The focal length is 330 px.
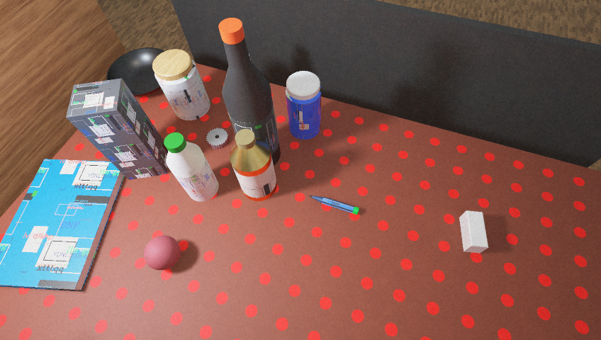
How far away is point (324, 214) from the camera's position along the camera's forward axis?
61.3cm

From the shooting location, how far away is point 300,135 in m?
0.68

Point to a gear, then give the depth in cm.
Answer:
(217, 138), 68.9 cm

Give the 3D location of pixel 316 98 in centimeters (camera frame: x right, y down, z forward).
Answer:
(2.9, -12.8, 60.0)

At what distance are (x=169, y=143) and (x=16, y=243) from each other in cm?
34.9

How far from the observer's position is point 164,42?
181.1 centimetres

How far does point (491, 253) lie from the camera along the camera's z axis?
0.57m

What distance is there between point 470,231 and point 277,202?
33.5 cm

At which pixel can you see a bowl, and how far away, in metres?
(137,71), 0.810 metres

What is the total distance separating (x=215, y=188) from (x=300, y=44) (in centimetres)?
45.0

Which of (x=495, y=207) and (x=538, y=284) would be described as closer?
(x=538, y=284)

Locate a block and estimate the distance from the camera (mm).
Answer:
[473, 231], 551 mm

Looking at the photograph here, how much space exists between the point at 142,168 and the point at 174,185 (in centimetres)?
6.7

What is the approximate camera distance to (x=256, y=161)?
0.53 metres

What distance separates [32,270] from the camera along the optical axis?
0.56m

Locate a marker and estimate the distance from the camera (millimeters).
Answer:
(336, 204), 608 millimeters

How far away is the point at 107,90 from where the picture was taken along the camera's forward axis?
518 millimetres

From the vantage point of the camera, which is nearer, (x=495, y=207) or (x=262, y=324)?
(x=262, y=324)

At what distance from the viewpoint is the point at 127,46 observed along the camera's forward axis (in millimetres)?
1807

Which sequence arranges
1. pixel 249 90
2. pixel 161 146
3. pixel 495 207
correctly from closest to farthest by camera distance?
pixel 249 90
pixel 495 207
pixel 161 146

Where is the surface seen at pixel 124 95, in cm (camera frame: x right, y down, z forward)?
(-27.9, -11.8, 53.0)
